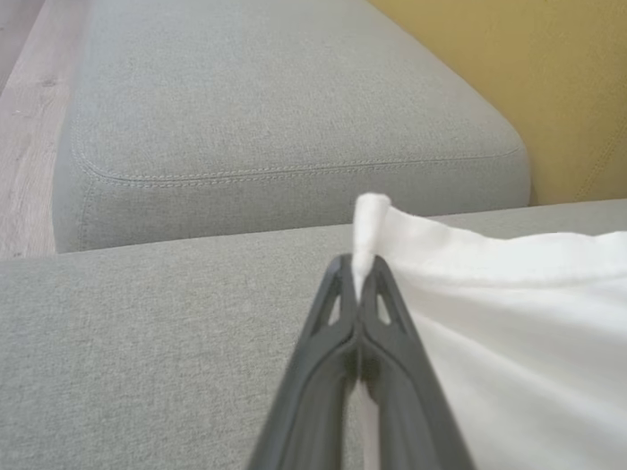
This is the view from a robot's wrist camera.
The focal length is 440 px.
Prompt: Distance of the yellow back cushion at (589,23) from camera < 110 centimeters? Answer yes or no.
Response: Yes.

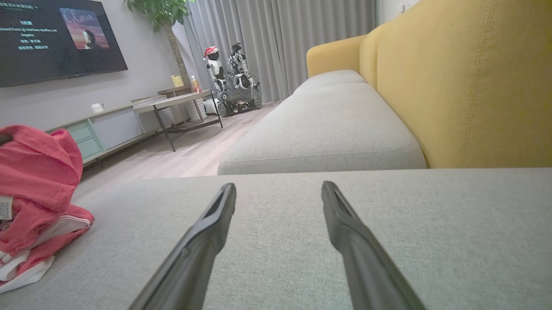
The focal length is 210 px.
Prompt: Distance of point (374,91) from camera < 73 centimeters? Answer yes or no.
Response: No.

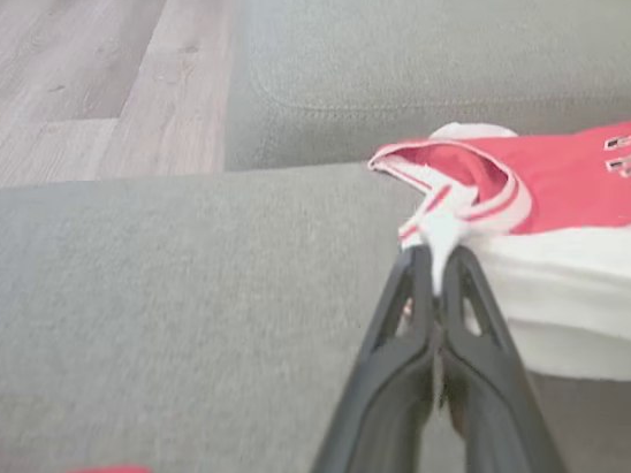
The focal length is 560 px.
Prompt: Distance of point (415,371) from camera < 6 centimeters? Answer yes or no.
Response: No.

